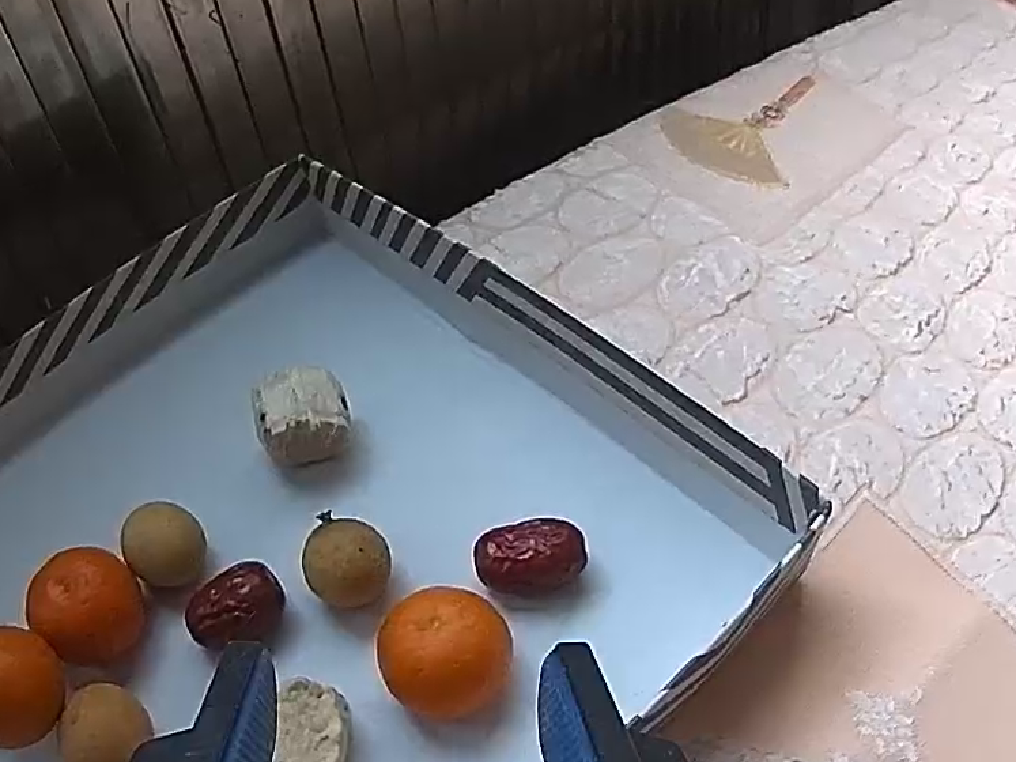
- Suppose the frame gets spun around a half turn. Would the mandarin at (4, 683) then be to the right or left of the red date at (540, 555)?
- Right
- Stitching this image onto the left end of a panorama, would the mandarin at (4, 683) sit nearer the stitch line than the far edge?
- No
